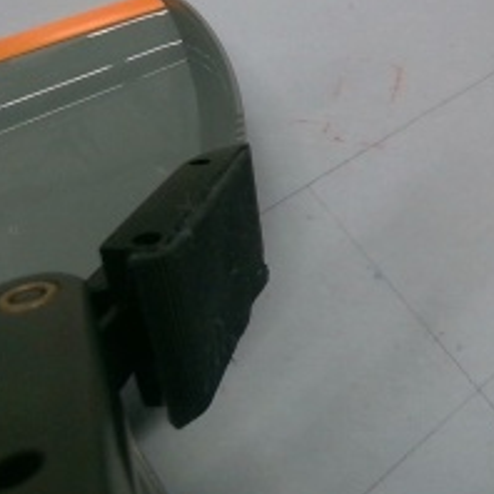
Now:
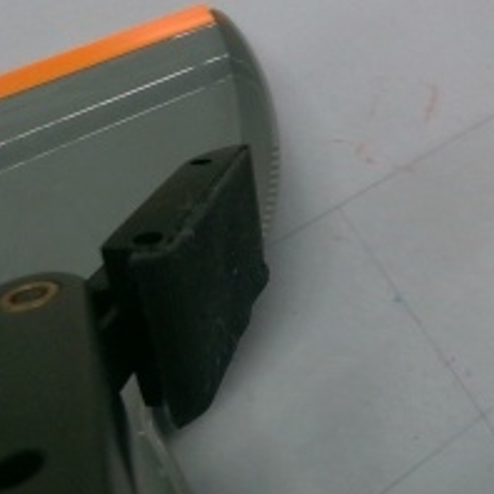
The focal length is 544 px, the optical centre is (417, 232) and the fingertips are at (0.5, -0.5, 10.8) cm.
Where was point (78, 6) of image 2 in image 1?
out of view
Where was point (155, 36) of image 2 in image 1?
[101, 23]
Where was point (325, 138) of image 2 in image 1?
[289, 118]
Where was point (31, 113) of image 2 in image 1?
out of view
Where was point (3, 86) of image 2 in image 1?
out of view
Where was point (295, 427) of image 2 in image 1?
[278, 417]
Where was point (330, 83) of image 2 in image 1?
[291, 65]
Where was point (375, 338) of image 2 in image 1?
[357, 316]
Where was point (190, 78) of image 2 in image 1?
[142, 63]
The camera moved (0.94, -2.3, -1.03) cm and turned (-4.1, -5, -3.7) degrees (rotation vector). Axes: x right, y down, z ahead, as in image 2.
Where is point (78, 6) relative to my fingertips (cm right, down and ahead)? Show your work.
Match in image 1: out of view, so can't triangulate
Depth by eye ≈ 22.9 cm
Right of the camera ≈ -14.4 cm
Down from the camera ≈ -9.7 cm
From the fingertips = (right, down, depth) - fingertips = (-14.4, -9.7, 22.9) - (0.5, -0.5, 10.8) = (-14.9, -9.2, 12.1) cm
Between the fingers? no
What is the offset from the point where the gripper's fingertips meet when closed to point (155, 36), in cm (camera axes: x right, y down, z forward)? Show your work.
Match in image 1: (101, 23)
Lens distortion: small
Without the rotation = (101, 23) rotated by (4.1, 5, 3.7) degrees = (168, -31)
Shift in y = -31 - 36 = -67 px
Pixels from centre = -31 - 232 = -263 px
Depth = (focal length × move down - pixels from centre × move ahead) / shift = (544 × (-2.3) - (-263) × (-1.03)) / (-67) = (-1251.2 - 270.89) / (-67) = -1522.09 / (-67) = 22.7 cm
Right of the camera = (x - centre x) × depth / focal length = (155 - 417) × 22.7 / 544 = -10.9 cm
Down from the camera = (y - centre y) × depth / focal length = (36 - 232) × 22.7 / 544 = -8.2 cm
From the fingertips = (right, down, depth) - fingertips = (-10.9, -8.2, 22.7) - (0.5, -0.5, 10.8) = (-11.4, -7.7, 11.9) cm
Between the fingers? no
